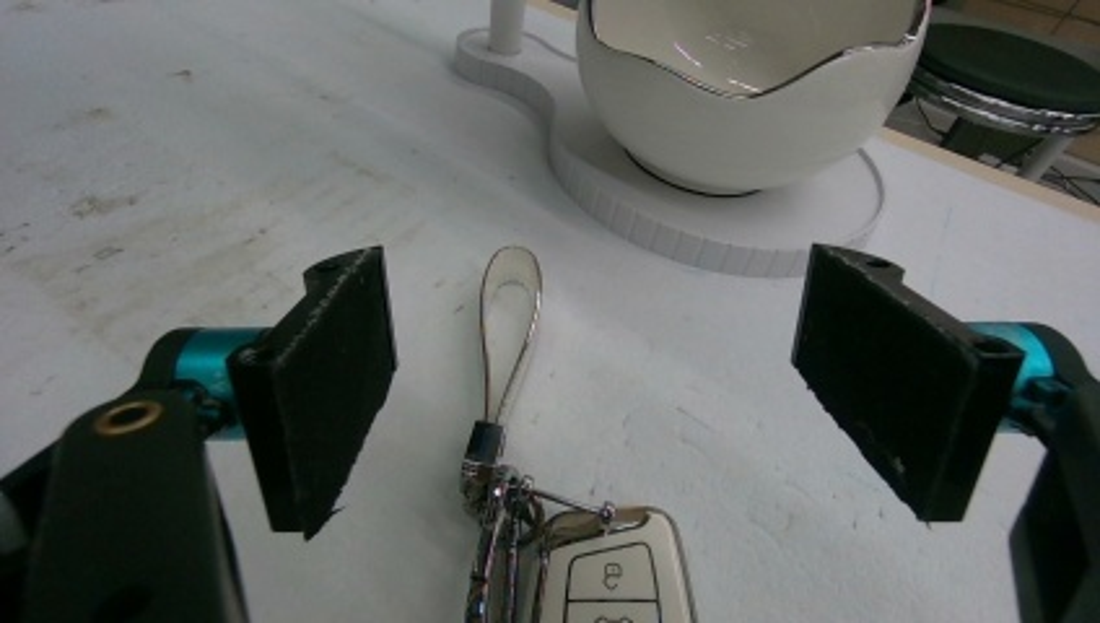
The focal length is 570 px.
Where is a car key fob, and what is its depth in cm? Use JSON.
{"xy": [613, 569], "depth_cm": 12.8}
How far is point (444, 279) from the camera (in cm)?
20.8
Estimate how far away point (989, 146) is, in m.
1.052
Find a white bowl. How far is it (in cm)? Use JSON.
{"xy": [766, 123], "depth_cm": 19.6}
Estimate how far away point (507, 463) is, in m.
0.160
